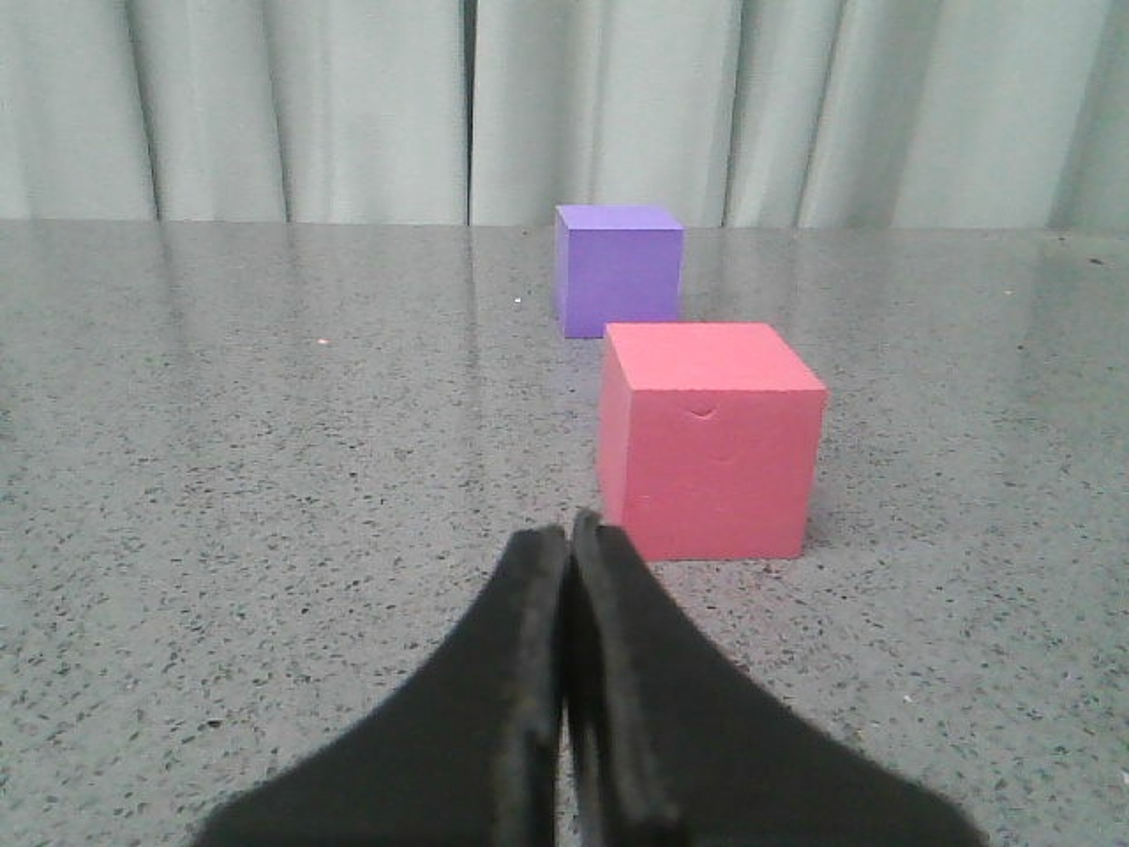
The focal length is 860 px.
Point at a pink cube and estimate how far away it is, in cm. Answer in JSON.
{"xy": [711, 406], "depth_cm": 25.4}
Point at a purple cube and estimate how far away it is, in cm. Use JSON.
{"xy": [618, 251], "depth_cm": 44.5}
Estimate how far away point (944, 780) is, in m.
0.200
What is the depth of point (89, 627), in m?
0.240
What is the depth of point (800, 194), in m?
0.736
